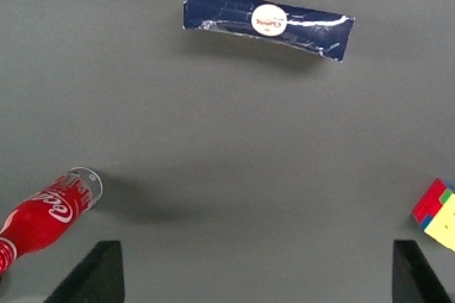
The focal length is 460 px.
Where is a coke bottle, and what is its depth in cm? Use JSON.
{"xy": [44, 216], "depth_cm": 45.9}
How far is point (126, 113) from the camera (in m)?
0.561
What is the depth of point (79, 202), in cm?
51.7
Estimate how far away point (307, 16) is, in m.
0.419
